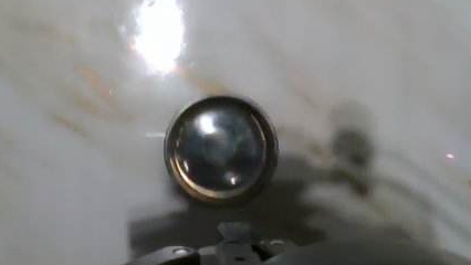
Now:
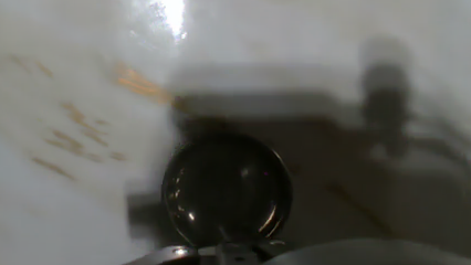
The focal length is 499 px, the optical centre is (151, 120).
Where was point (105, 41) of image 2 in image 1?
[121, 14]
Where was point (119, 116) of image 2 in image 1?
[131, 81]
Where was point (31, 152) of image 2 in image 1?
[51, 111]
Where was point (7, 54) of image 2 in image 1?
[35, 23]
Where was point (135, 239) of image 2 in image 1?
[140, 192]
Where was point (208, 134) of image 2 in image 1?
[208, 99]
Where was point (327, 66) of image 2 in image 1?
[313, 42]
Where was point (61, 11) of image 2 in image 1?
out of view
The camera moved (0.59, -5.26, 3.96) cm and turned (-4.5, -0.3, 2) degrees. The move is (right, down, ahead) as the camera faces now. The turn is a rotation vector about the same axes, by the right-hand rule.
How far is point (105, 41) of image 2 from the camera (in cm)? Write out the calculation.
In image 1: (121, 14)
Lens distortion: small
Corrected for the turn = (121, 14) rotated by (4.5, 0.3, -2) degrees = (119, -27)
Shift in y = -27 - 41 = -68 px
Pixels from centre = -27 - 120 = -147 px
Depth = (focal length × move down - pixels from centre × move ahead) / shift = (499 × (-5.26) - (-147) × 3.96) / (-68) = (-2624.74 - (-582.12)) / (-68) = -2042.62 / (-68) = 30.0 cm
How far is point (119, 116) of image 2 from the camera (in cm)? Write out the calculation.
In image 1: (131, 81)
Lens distortion: small
Corrected for the turn = (131, 81) rotated by (4.5, 0.3, -2) degrees = (131, 42)
Shift in y = 42 - 116 = -74 px
Pixels from centre = 42 - 120 = -78 px
Depth = (focal length × move down - pixels from centre × move ahead) / shift = (499 × (-5.26) - (-78) × 3.96) / (-74) = (-2624.74 - (-308.88)) / (-74) = -2315.86 / (-74) = 31.3 cm
